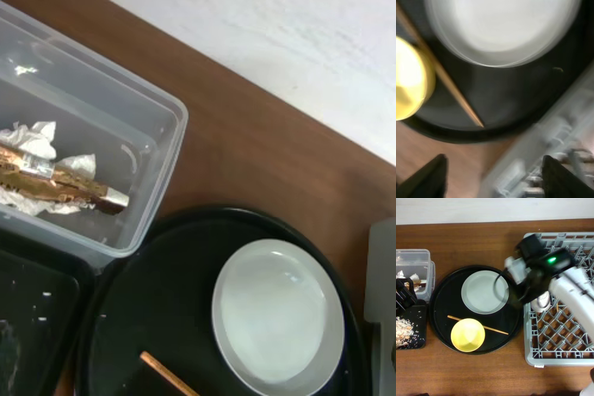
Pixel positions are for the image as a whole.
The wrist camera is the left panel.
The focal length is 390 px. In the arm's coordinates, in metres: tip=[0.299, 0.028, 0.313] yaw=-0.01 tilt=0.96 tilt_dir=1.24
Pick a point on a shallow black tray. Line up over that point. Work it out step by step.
Shallow black tray: at (54, 281)
Spot straight below the gripper: (64, 371)
Error right in the picture ≈ -0.023 m
Error up in the picture ≈ 0.085 m
Picture right, in the arm's axes = (cos(yaw), sin(yaw)) = (cos(-0.01), sin(-0.01)) = (1.000, -0.010)
Picture up, in the arm's axes = (-sin(yaw), cos(yaw)) = (0.010, 1.000)
Move = error right × picture right + error up × picture up = -0.023 × (1.000, -0.010) + 0.085 × (0.010, 1.000) = (-0.022, 0.085) m
Goal = tip + move = (0.299, 0.028) + (-0.022, 0.085) = (0.277, 0.113) m
Distance to move = √((-0.022)² + 0.085²) = 0.088 m
Lined up before moving (within 0.02 m)? 0.088 ≥ 0.02, so no
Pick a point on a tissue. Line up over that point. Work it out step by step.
Tissue: at (31, 140)
Spot straight below the gripper: (64, 371)
Error right in the picture ≈ -0.069 m
Error up in the picture ≈ 0.208 m
Picture right, in the arm's axes = (cos(yaw), sin(yaw)) = (cos(-0.01), sin(-0.01)) = (1.000, -0.010)
Picture up, in the arm's axes = (-sin(yaw), cos(yaw)) = (0.010, 1.000)
Move = error right × picture right + error up × picture up = -0.069 × (1.000, -0.010) + 0.208 × (0.010, 1.000) = (-0.067, 0.209) m
Goal = tip + move = (0.299, 0.028) + (-0.067, 0.209) = (0.232, 0.237) m
Distance to move = √((-0.067)² + 0.209²) = 0.219 m
Lined up before moving (within 0.02 m)? 0.219 ≥ 0.02, so no
